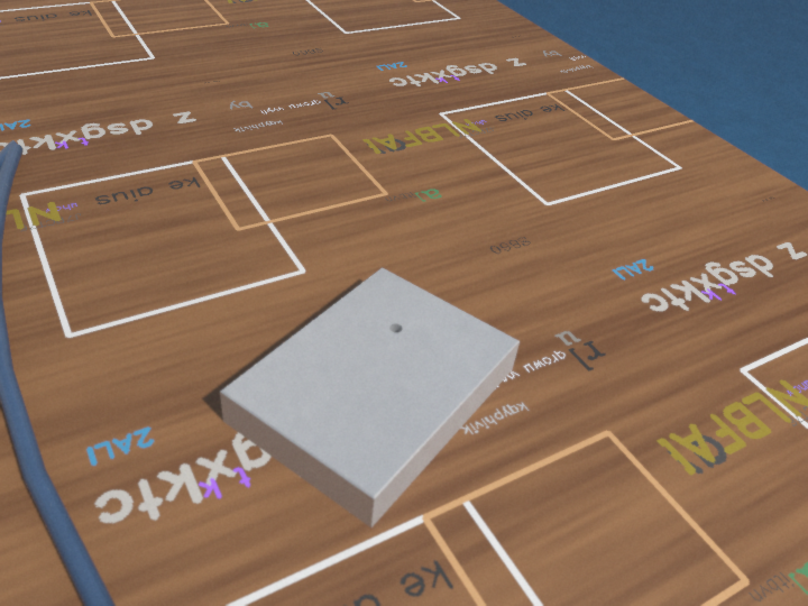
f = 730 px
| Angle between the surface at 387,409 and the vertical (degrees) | 90 |
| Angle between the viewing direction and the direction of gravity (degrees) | 49 |
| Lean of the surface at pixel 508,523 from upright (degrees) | 90 |
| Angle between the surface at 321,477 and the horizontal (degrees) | 90 |
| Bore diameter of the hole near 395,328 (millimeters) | 5 |
